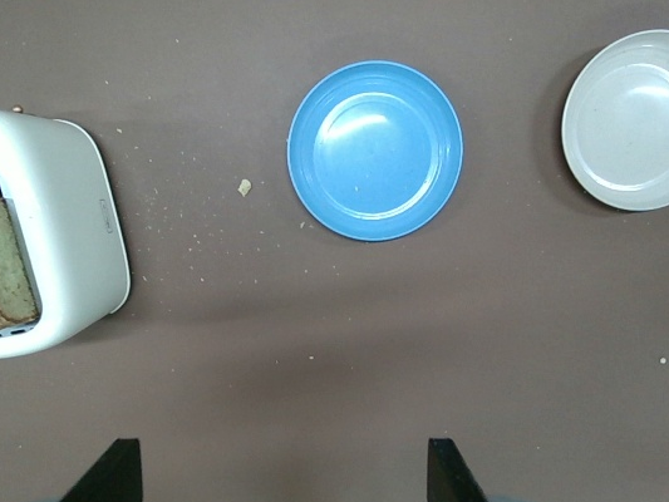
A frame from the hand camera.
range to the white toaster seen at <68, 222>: 44.6 centimetres
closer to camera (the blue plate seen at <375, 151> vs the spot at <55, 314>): the spot at <55, 314>
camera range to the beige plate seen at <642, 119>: 57.2 centimetres
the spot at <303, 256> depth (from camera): 59.2 centimetres
